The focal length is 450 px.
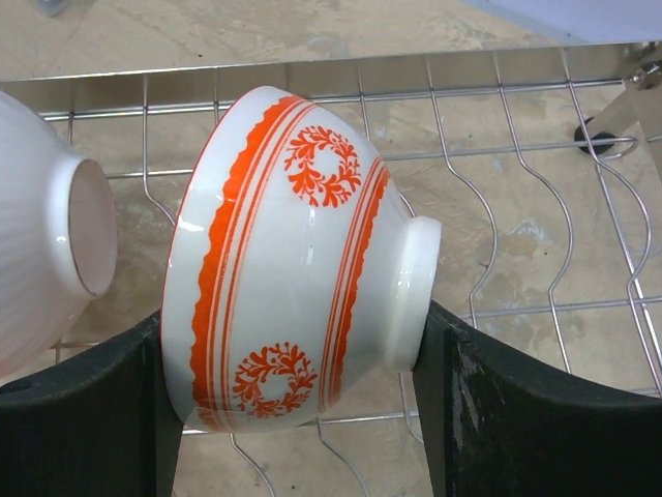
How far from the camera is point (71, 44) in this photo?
0.296 meters

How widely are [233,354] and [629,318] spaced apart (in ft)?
0.833

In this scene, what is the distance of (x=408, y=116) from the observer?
295 mm

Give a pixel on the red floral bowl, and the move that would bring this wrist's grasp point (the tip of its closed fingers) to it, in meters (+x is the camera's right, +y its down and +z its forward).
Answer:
(295,260), offset (0.001, -0.015, -0.048)

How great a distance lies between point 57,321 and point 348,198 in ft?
0.398

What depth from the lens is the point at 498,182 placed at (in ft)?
0.936

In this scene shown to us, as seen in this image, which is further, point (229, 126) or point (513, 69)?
point (513, 69)

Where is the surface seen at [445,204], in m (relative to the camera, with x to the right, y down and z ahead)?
(0.069, -0.027, 0.278)

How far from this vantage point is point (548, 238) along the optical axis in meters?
0.276

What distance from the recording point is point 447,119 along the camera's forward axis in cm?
29.6

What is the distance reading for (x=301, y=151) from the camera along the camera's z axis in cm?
10.7

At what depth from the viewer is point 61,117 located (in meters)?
0.234

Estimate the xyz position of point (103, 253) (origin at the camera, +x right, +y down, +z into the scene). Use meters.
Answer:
(-0.092, 0.002, 0.176)

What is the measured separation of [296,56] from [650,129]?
0.210 metres

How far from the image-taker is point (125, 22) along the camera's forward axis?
0.304 m

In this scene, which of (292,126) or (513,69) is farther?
(513,69)

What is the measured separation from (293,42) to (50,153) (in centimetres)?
20.3

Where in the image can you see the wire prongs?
(568, 218)

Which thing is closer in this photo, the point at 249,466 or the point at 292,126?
the point at 292,126
